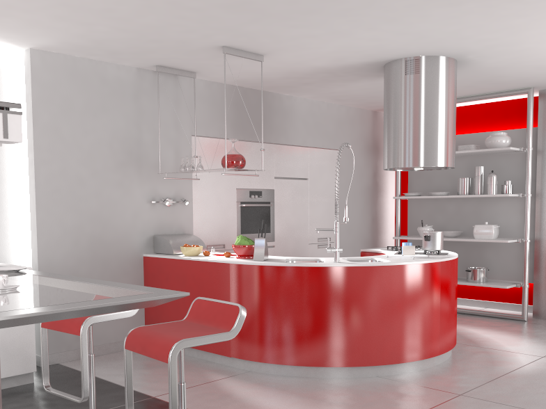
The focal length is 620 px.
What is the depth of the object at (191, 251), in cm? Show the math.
Edges: (181, 251), (202, 250)
Actual span ≈ 19.2 cm
Span in pixels = √((202 - 181)² + (251 - 250)²) = 21 px
Depth = focal length × actual span / span in pixels = 620 × 19.2 / 21 = 566.9 cm
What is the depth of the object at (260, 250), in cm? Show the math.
Edges: (260, 238), (260, 261)
Actual span ≈ 18.6 cm
Span in pixels = 261 - 238 = 23 px
Depth = focal length × actual span / span in pixels = 620 × 18.6 / 23 = 501.4 cm
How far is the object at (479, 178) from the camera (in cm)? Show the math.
Edges: (479, 165), (478, 194)
Actual span ≈ 33.5 cm
Span in pixels = √((479 - 478)² + (194 - 165)²) = 29 px
Depth = focal length × actual span / span in pixels = 620 × 33.5 / 29 = 716.2 cm
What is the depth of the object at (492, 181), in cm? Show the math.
Edges: (491, 171), (491, 195)
Actual span ≈ 26.9 cm
Span in pixels = 195 - 171 = 24 px
Depth = focal length × actual span / span in pixels = 620 × 26.9 / 24 = 694.9 cm
